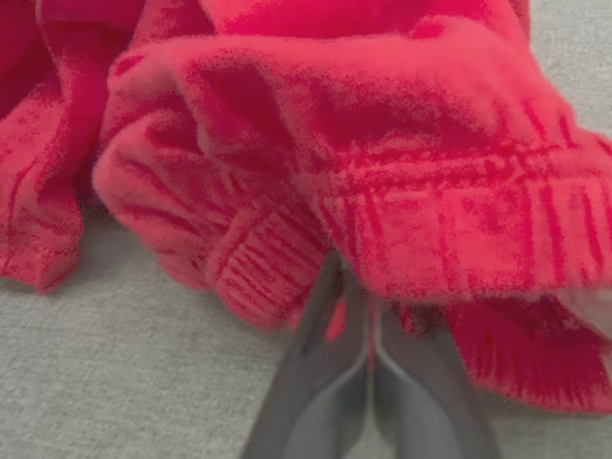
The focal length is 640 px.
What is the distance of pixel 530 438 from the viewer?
143 mm

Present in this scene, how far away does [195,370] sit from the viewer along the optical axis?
0.575ft

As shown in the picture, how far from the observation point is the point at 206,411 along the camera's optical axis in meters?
0.166

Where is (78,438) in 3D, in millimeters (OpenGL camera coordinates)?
(-57, -52, -169)

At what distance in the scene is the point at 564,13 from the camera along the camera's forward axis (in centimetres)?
28.7

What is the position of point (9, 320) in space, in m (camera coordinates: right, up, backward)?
(-0.089, -0.027, -0.202)

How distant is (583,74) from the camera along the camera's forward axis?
0.240 m

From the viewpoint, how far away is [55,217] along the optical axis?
0.189 metres

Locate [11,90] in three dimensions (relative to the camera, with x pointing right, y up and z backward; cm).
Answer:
(-8.4, 4.0, -18.9)

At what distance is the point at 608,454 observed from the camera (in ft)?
0.448

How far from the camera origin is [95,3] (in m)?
0.156

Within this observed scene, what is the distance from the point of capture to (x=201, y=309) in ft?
0.620
